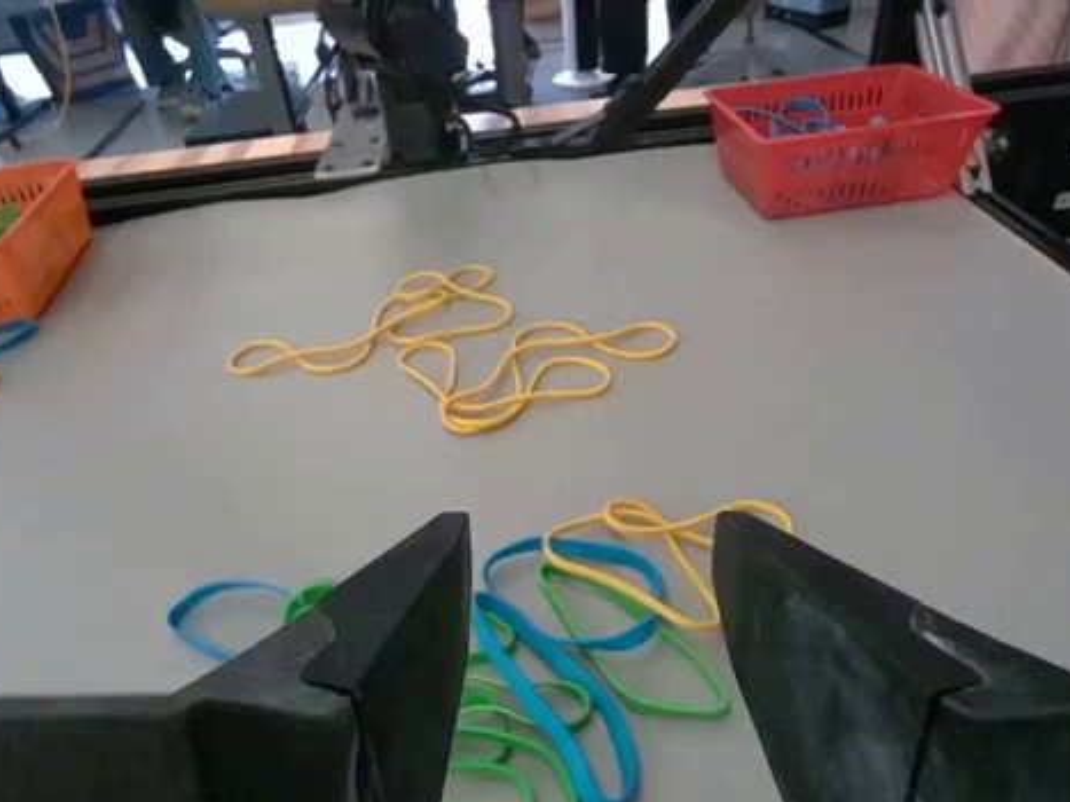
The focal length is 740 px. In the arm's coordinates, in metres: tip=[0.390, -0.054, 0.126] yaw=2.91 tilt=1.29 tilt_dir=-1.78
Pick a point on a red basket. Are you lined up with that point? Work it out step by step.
Red basket: pixel (864, 163)
Going straight down, the gripper lands: below the picture
Offset right in the picture ~ 0.196 m
Offset up in the picture ~ 0.386 m
Picture right, in the arm's axes = (cos(yaw), sin(yaw)) = (cos(2.91), sin(2.91)) = (-0.973, 0.230)
Picture up, in the arm's axes = (-sin(yaw), cos(yaw)) = (-0.230, -0.973)
Move = offset right * picture right + offset up * picture up = 0.196 * (-0.973, 0.230) + 0.386 * (-0.230, -0.973) = (-0.279, -0.330) m
New position = tip + move = (0.390, -0.054) + (-0.279, -0.330) = (0.111, -0.384) m
Length of the move = sqrt((-0.279)**2 + (-0.330)**2) = 0.432 m
Lined up (within 0.02 m)? 0.432 >= 0.02, so no
